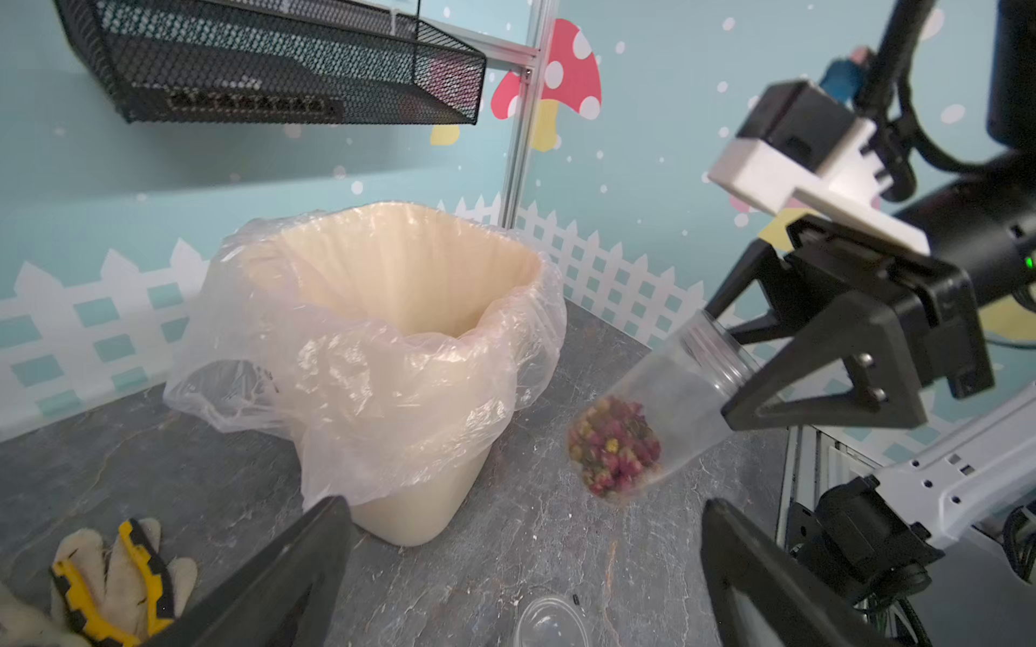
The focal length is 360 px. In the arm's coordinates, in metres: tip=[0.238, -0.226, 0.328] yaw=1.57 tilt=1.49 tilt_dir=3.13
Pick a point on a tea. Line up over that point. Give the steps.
Tea: at (614, 446)
Where the gripper would land: below the picture
Offset right in the picture ≈ 0.074 m
Offset up in the picture ≈ 0.100 m
Picture right, in the arm's axes = (cos(yaw), sin(yaw)) = (cos(1.57), sin(1.57)) = (0.001, 1.000)
Picture up, in the arm's axes = (-sin(yaw), cos(yaw)) = (-1.000, 0.001)
Move = offset right × picture right + offset up × picture up = 0.074 × (0.001, 1.000) + 0.100 × (-1.000, 0.001) = (-0.100, 0.074) m
Goal = tip + move = (0.238, -0.226) + (-0.100, 0.074) = (0.138, -0.152) m
Distance to move = √((-0.100)² + 0.074²) = 0.124 m
Already lined up (within 0.02 m)? 0.124 ≥ 0.02, so no
